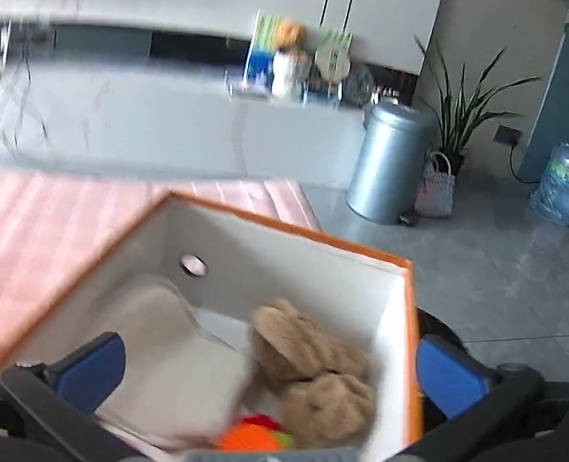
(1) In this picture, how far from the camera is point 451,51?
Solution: About 6.0 ft.
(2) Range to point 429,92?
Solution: About 6.3 ft.
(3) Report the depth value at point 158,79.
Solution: About 5.0 ft.
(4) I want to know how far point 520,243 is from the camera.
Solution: About 5.8 ft.
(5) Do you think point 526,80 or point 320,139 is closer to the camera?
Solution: Point 320,139.
